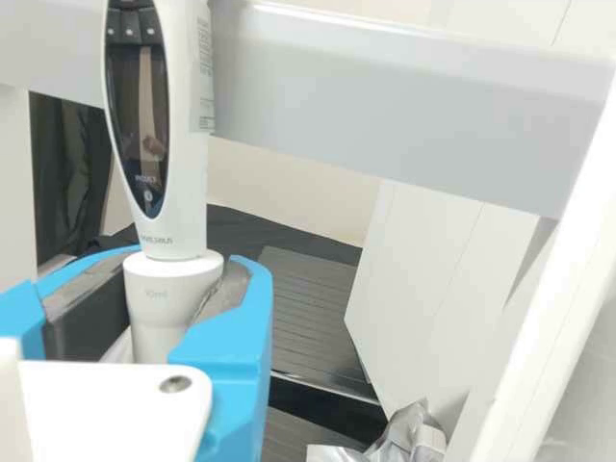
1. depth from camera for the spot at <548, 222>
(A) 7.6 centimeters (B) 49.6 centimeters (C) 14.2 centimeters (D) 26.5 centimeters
C
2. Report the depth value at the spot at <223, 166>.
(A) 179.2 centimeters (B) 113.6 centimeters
B
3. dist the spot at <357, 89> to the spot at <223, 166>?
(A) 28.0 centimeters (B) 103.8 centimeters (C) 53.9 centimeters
B
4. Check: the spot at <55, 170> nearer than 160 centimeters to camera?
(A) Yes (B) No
A
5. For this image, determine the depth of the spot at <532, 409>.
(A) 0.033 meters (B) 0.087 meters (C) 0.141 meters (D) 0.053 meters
C
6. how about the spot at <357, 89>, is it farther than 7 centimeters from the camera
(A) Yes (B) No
A
